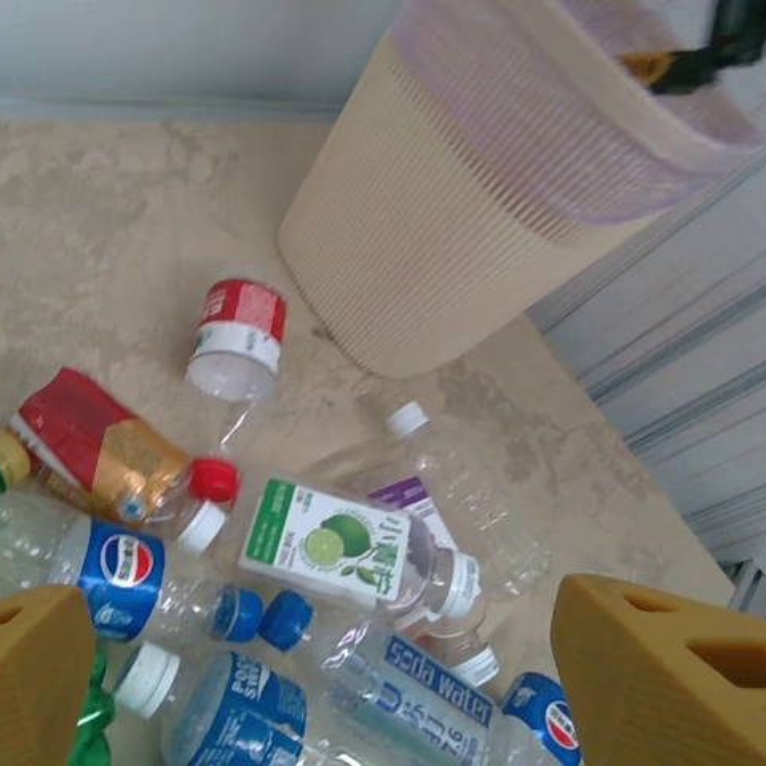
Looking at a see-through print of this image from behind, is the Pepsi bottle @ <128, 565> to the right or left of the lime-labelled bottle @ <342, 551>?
right
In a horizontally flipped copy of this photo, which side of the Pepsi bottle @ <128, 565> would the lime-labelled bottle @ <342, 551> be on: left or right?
left
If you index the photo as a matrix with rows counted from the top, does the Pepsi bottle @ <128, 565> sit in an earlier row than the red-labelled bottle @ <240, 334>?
no
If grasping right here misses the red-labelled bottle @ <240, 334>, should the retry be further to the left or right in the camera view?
left
